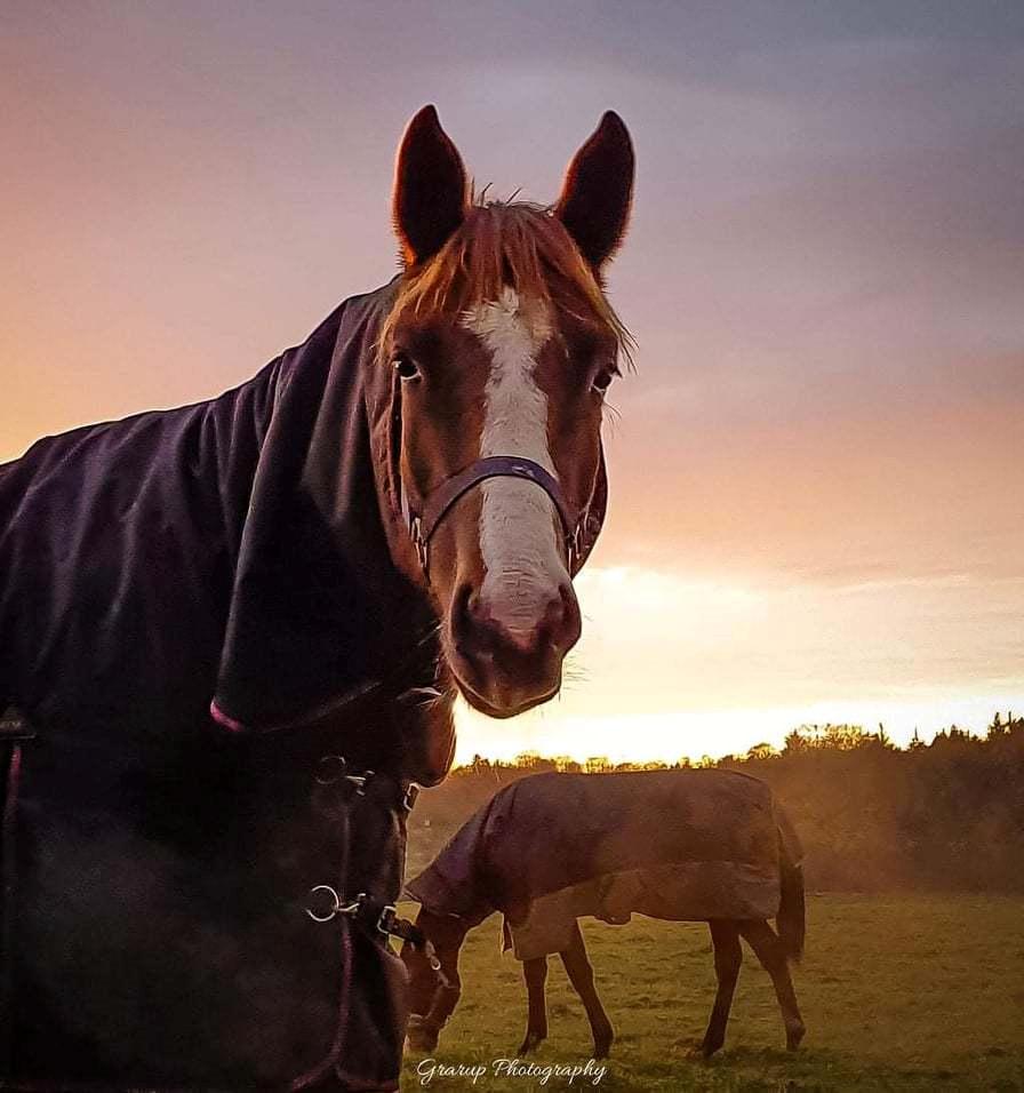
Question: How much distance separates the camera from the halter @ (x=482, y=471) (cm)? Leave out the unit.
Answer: 195.8

